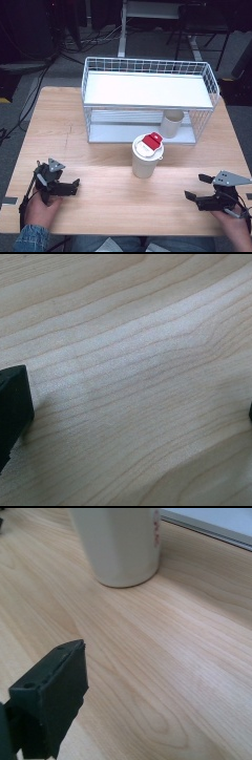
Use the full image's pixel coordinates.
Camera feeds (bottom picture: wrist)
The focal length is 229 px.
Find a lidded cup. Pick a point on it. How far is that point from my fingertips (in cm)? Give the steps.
Where the fingertips would meet: pixel (172, 647), depth: about 11.2 cm
Lidded cup: pixel (117, 544), depth: about 18.4 cm
Forward = object depth - fingertip depth = 18.4 - 11.2 = 7.2 cm
Right of the fingertips: about -4.0 cm
Down from the fingertips: about -7.9 cm
Distance = sqrt(forward^2 + right^2 + down^2) = sqrt(7.2^2 + (-4.0)^2 + (-7.9)^2) = 11.4 cm
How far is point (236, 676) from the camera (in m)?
0.155
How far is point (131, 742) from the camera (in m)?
0.133
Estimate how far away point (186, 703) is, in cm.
14.6
